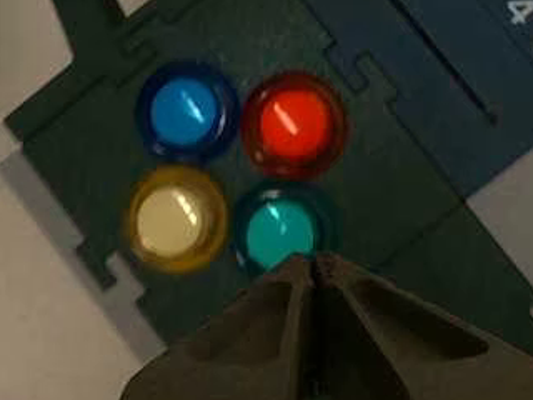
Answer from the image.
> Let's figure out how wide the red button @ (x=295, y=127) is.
Approximately 32 millimetres.
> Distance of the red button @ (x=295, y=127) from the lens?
Approximately 213 millimetres.
